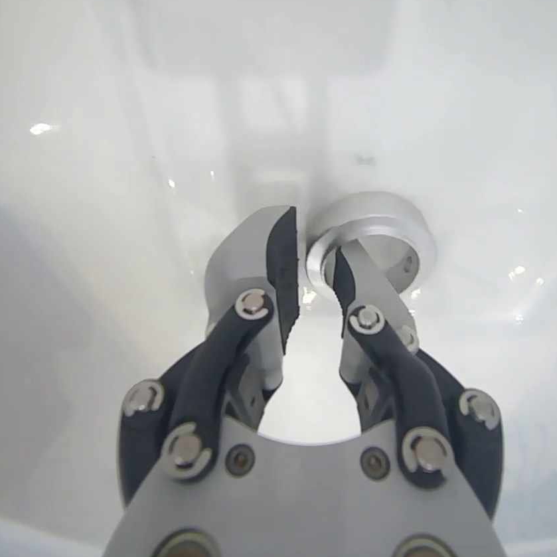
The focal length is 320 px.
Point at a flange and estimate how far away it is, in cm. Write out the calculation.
Position in the image: (392, 228)
Edges: (307, 248), (433, 238)
Span in pixels = √((433 - 307)² + (248 - 238)²) = 126 px
Physical span ≈ 4.6 cm
Distance = focal length × physical span / span in pixels = 320 × 4.6 / 126 = 11.7 cm
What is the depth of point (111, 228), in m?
0.12
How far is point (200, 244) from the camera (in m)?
0.12
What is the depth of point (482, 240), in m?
0.12
